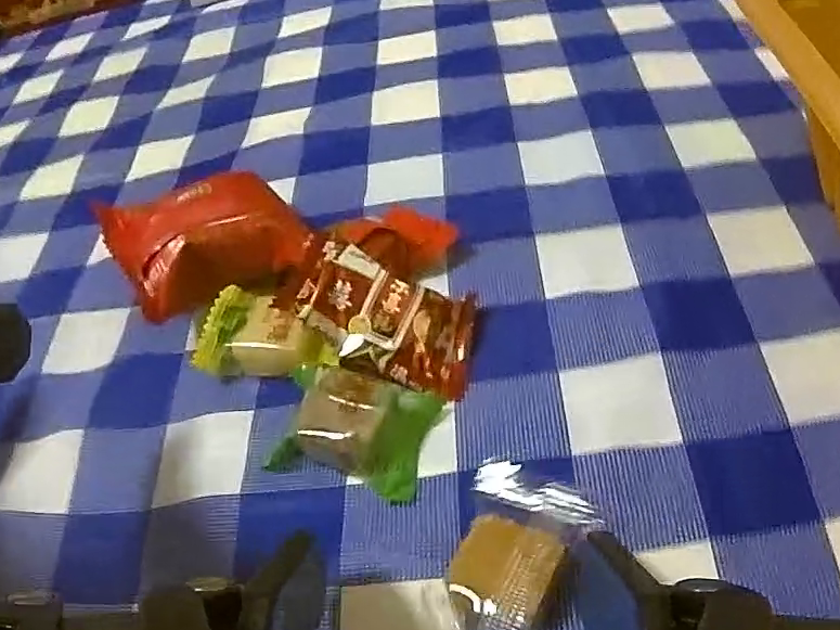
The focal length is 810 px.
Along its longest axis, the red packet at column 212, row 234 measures 55 mm.
